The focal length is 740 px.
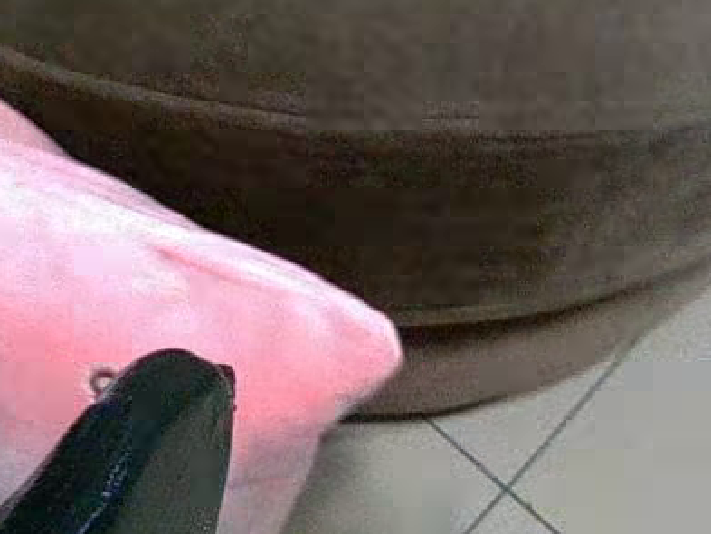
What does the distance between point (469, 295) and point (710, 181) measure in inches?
4.48

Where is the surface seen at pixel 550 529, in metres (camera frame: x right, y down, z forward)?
(0.141, 0.190, 0.507)

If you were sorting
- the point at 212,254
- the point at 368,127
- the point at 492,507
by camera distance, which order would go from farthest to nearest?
1. the point at 492,507
2. the point at 368,127
3. the point at 212,254

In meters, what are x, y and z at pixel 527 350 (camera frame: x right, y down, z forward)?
(0.104, 0.050, 0.433)

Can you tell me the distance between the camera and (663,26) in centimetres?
24.3

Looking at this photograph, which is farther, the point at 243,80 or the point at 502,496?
the point at 502,496

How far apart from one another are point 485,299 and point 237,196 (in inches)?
5.07

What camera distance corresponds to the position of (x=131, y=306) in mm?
211

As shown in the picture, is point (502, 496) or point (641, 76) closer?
point (641, 76)

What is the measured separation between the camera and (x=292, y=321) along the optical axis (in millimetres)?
211

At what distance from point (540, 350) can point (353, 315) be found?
0.252m

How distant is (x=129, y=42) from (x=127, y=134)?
0.031m

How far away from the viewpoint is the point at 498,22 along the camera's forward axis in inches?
9.37

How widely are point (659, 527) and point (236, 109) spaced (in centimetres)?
44.1

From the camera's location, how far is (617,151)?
0.856ft

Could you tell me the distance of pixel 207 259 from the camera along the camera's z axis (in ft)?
0.687

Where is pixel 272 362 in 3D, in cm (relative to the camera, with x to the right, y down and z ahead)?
(-2.4, 2.8, 21.5)

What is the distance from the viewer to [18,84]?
0.262 metres

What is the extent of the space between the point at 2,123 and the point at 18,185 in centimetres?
4.6

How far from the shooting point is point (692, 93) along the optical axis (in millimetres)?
252

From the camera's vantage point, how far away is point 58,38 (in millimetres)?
253

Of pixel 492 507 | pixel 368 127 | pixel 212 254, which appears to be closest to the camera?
pixel 212 254

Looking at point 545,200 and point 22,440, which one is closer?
point 22,440
